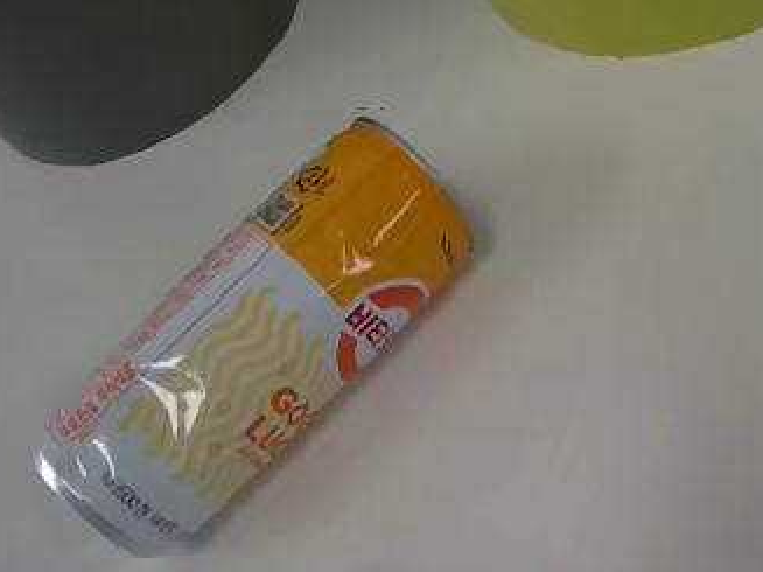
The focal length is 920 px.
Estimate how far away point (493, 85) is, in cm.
32.7
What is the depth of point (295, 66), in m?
0.37
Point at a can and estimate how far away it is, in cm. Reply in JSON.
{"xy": [323, 276], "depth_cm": 24.7}
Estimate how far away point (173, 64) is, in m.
0.35
